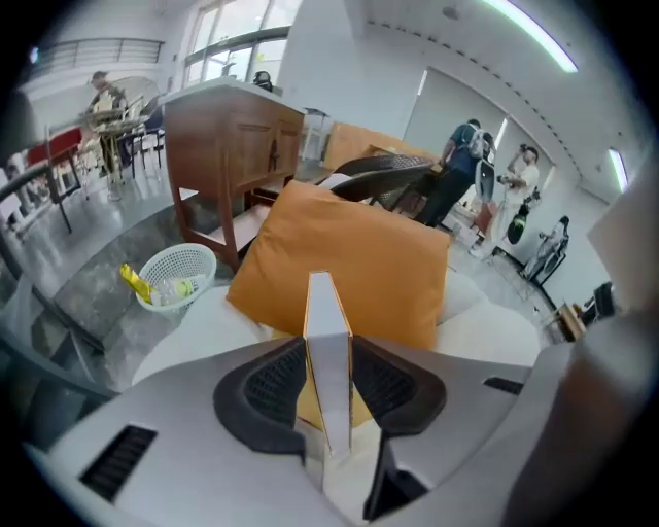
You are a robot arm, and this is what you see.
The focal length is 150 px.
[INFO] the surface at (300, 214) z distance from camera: 356 mm
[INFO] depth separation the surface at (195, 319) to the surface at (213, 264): 140 mm
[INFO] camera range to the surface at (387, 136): 2203 mm
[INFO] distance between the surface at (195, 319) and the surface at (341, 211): 444 mm
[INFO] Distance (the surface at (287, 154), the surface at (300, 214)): 634 mm
